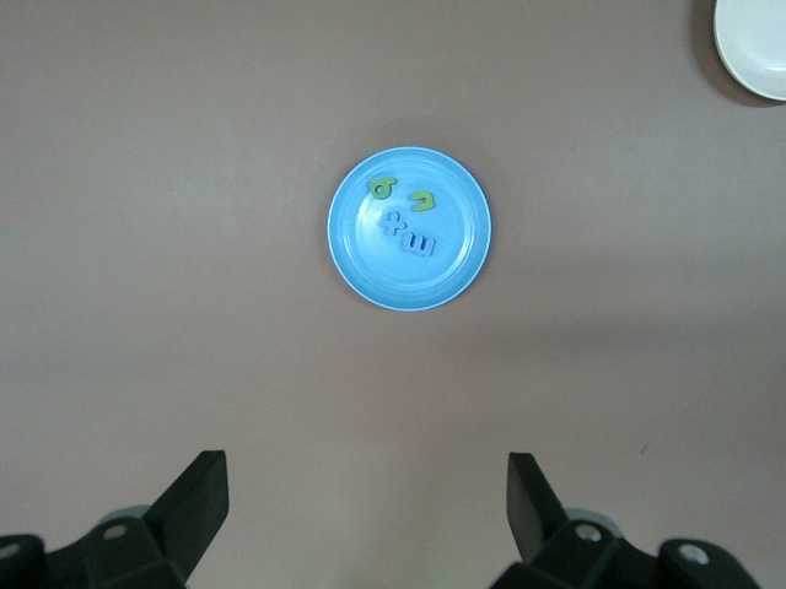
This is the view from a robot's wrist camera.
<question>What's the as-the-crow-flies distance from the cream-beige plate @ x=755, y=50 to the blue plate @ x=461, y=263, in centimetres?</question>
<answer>41.9</answer>
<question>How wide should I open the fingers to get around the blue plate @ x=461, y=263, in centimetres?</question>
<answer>20.0</answer>
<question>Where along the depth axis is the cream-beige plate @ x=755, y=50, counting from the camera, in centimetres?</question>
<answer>55.1</answer>
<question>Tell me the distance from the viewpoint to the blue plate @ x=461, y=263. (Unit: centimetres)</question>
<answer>59.9</answer>
